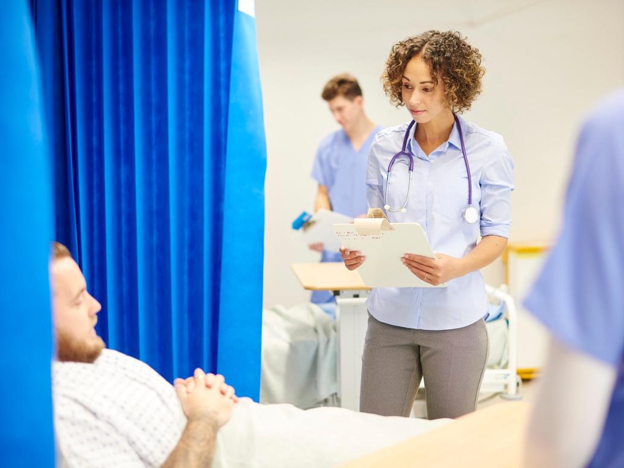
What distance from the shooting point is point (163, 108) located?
1.88 metres

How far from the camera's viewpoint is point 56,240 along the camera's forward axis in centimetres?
198

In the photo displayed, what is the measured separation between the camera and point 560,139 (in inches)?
181

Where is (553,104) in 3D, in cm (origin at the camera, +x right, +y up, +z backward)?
(169, 90, -458)

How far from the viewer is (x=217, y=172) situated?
6.30 ft

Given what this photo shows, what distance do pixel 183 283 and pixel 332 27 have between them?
320 centimetres

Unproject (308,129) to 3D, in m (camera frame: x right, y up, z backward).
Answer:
(-0.02, 0.74, -4.74)

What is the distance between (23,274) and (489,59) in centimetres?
417

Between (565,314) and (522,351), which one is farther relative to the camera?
(522,351)

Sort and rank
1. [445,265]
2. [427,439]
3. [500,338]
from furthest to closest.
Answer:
1. [500,338]
2. [445,265]
3. [427,439]

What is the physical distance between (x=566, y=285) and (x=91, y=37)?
1.66 metres

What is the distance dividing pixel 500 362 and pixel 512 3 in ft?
8.39

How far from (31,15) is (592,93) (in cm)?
382

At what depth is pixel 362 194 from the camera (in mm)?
3867

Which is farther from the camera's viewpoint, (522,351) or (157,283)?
(522,351)

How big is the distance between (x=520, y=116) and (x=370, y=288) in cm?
216

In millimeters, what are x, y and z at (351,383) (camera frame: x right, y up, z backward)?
(182, -693, -3083)

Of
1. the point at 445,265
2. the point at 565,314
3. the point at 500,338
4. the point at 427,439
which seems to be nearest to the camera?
the point at 565,314

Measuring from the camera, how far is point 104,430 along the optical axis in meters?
1.30

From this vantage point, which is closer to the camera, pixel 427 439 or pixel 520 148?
pixel 427 439

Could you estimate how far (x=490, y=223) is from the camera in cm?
184

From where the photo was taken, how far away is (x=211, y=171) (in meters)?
1.92

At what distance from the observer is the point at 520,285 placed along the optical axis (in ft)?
13.8
